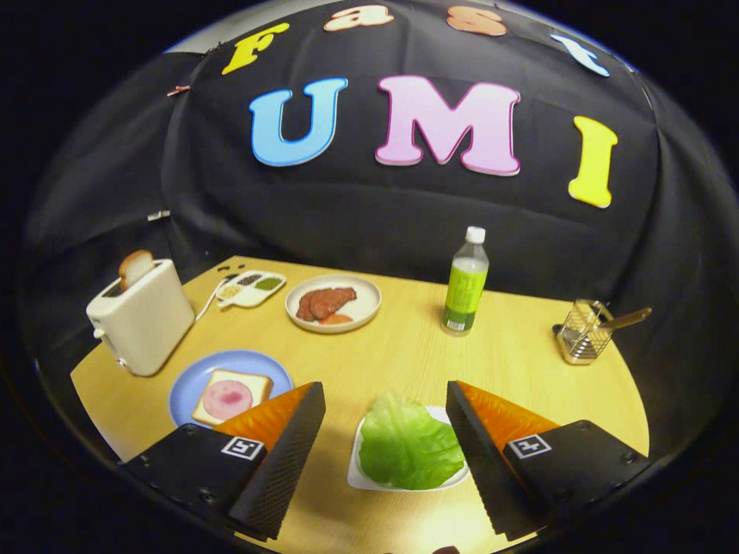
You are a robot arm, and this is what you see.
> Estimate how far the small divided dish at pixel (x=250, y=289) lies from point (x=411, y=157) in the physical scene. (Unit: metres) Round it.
0.54 m
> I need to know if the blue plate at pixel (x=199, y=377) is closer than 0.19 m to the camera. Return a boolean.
False
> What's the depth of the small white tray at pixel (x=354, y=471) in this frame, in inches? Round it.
8 in
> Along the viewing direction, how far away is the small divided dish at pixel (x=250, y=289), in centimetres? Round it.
58 cm
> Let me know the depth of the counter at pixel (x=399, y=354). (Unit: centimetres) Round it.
40 cm
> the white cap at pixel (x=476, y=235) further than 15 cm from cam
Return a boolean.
True
